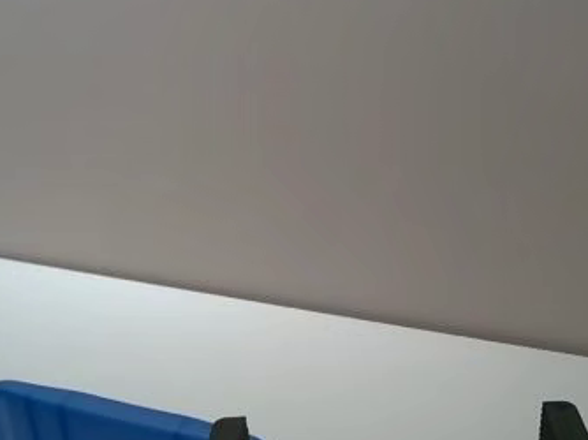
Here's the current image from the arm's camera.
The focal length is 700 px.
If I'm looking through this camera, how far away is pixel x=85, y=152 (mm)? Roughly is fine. 695 millimeters
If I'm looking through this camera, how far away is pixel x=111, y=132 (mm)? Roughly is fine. 676 millimeters
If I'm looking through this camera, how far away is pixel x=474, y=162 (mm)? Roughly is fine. 549 millimeters
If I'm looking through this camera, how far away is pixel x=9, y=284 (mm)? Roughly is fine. 714 millimeters
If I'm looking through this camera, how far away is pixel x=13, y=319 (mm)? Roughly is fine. 643 millimeters
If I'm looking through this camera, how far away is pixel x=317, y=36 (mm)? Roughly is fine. 568 millimeters
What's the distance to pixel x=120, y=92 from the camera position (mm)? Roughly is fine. 657 millimeters
